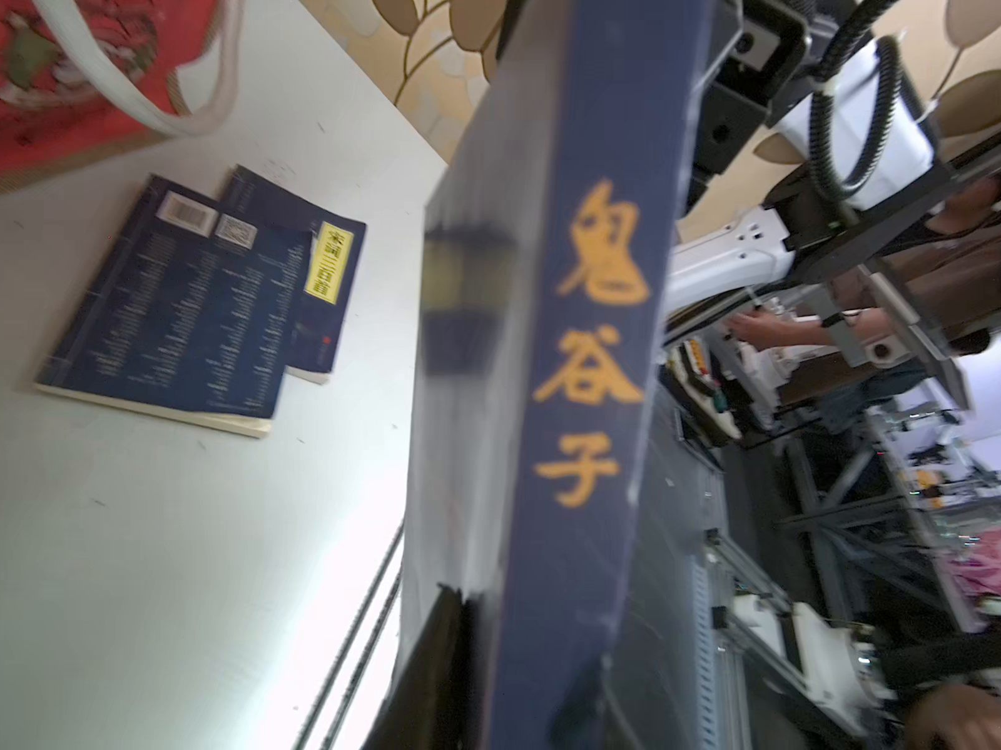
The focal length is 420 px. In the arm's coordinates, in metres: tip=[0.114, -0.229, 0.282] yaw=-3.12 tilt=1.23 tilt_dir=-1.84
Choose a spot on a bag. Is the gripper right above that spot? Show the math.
Bag: at (10, 118)
Where the gripper would land: (234, 679)
Error right in the picture ≈ -0.227 m
Error up in the picture ≈ 0.250 m
Picture right, in the arm's axes = (cos(yaw), sin(yaw)) = (cos(-3.12), sin(-3.12)) = (-1.000, -0.022)
Picture up, in the arm's axes = (-sin(yaw), cos(yaw)) = (0.022, -1.000)
Move = error right × picture right + error up × picture up = -0.227 × (-1.000, -0.022) + 0.250 × (0.022, -1.000) = (0.233, -0.245) m
New position = tip + move = (0.114, -0.229) + (0.233, -0.245) = (0.347, -0.474) m
Length of the move = √(0.233² + (-0.245)²) = 0.338 m
Lined up (within 0.02 m)? 0.338 ≥ 0.02, so no
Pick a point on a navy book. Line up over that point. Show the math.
Navy book: at (176, 337)
Where the gripper would land: (234, 679)
Error right in the picture ≈ -0.110 m
Error up in the picture ≈ 0.188 m
Picture right, in the arm's axes = (cos(yaw), sin(yaw)) = (cos(-3.12), sin(-3.12)) = (-1.000, -0.022)
Picture up, in the arm's axes = (-sin(yaw), cos(yaw)) = (0.022, -1.000)
Move = error right × picture right + error up × picture up = -0.110 × (-1.000, -0.022) + 0.188 × (0.022, -1.000) = (0.114, -0.186) m
New position = tip + move = (0.114, -0.229) + (0.114, -0.186) = (0.228, -0.415) m
Length of the move = √(0.114² + (-0.186)²) = 0.218 m
Lined up before the move (within 0.02 m)? 0.218 ≥ 0.02, so no
